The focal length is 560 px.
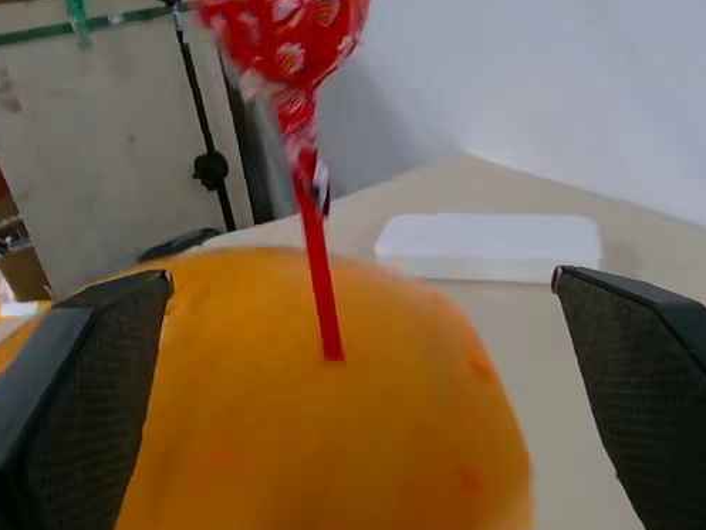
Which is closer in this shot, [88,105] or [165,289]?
[165,289]

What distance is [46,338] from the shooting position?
0.070 m

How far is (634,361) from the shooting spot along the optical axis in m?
0.080

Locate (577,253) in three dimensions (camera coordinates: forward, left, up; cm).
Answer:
(47.6, -18.9, 1.0)

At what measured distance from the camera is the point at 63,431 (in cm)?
6.3

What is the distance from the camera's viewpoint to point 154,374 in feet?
0.307

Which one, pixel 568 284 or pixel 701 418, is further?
pixel 568 284

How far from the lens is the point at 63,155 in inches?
36.08

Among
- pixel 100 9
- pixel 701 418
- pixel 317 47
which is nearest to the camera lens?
pixel 701 418

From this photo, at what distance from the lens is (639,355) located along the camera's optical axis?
0.078 metres

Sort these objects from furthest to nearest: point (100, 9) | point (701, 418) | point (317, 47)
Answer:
point (100, 9) > point (317, 47) > point (701, 418)

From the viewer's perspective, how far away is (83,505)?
6.7 centimetres

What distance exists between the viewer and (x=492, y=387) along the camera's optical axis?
0.410 feet

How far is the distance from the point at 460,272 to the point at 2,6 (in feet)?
2.627

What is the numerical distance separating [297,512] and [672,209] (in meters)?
0.579

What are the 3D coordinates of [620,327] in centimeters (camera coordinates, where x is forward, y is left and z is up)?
(8.3, -3.9, -0.9)

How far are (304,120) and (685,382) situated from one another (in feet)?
0.233

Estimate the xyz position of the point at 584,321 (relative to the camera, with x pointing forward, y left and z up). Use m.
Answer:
(0.096, -0.039, -0.010)

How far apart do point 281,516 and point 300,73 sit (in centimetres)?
7.2

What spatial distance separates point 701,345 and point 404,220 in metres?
0.517

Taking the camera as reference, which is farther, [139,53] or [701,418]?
[139,53]

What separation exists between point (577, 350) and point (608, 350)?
12mm

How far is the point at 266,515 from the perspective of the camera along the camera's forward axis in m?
0.087
